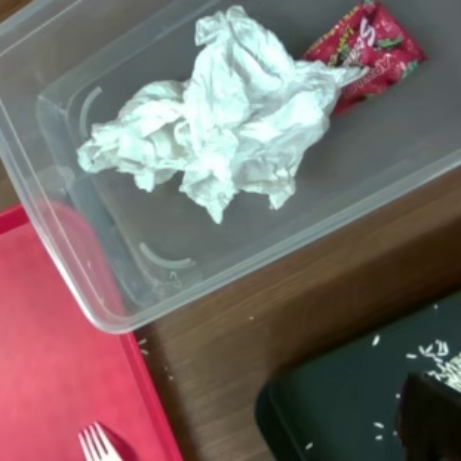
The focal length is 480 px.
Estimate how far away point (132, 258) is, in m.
0.352
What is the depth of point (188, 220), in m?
0.345
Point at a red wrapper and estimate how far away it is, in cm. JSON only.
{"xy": [366, 42], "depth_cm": 30.7}
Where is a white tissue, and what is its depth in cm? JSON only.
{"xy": [227, 126], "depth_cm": 30.5}
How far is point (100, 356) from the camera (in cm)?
35.7
